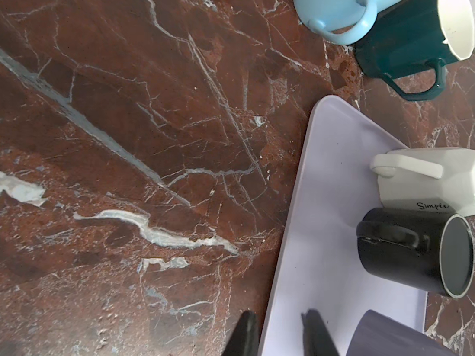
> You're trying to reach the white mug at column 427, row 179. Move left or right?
right
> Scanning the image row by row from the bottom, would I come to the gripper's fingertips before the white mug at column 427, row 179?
yes
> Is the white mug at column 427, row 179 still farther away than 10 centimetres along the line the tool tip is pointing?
yes
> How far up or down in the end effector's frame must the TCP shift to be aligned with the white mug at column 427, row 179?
down: 7.7 centimetres
